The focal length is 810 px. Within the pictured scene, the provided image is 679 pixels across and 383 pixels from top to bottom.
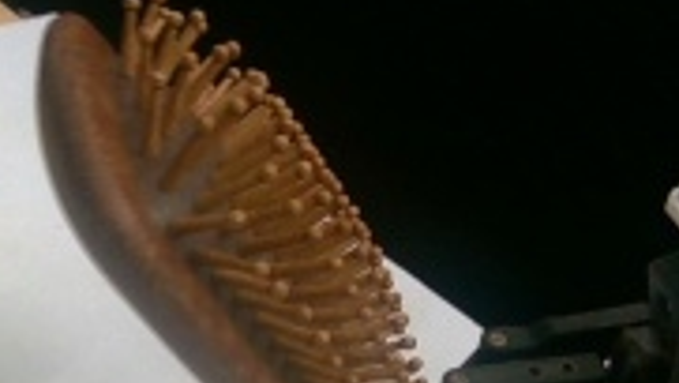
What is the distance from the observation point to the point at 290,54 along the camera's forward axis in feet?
4.235

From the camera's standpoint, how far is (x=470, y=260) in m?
1.260

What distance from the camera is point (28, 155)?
0.443 m

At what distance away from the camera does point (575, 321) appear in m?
0.275

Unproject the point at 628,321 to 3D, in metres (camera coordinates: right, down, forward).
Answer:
(0.088, 0.041, 0.271)

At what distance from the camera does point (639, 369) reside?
0.254m

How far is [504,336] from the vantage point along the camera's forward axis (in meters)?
0.273

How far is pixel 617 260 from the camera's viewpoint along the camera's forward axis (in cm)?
119.2

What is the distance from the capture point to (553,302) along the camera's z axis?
1.256m

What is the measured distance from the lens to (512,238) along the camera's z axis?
1231 millimetres
